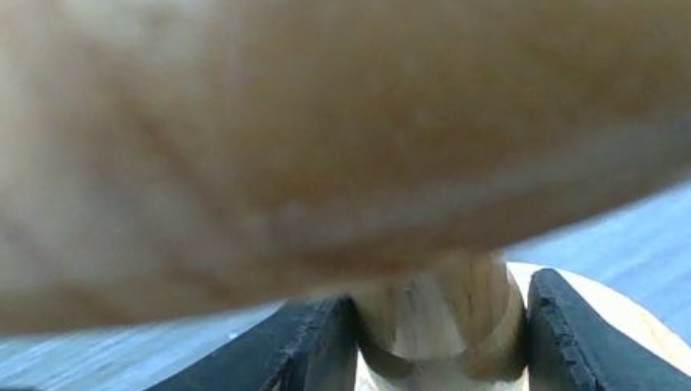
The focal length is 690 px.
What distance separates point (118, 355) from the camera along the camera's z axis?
0.281m

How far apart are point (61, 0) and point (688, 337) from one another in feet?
0.783

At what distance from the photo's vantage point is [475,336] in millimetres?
115

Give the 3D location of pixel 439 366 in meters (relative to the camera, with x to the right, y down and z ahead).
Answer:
(0.017, 0.030, 0.119)

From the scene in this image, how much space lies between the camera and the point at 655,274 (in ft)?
0.819

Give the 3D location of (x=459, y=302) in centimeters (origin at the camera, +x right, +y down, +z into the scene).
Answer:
(1.8, 1.7, 10.8)

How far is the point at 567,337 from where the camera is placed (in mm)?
97

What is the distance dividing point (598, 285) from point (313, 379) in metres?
0.172

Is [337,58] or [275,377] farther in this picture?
[275,377]

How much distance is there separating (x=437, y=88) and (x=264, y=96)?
11 millimetres

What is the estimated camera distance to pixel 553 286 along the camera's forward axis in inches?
4.79

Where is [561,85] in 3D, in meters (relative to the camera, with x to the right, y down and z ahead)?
(0.015, -0.008, 0.046)

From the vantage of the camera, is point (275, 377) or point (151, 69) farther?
point (275, 377)

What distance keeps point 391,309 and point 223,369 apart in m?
0.031

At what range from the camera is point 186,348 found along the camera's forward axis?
0.908 ft

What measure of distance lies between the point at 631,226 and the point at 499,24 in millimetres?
248

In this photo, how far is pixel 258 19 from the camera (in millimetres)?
45

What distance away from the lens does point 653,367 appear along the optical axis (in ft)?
0.277

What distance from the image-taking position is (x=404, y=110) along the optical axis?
47 millimetres
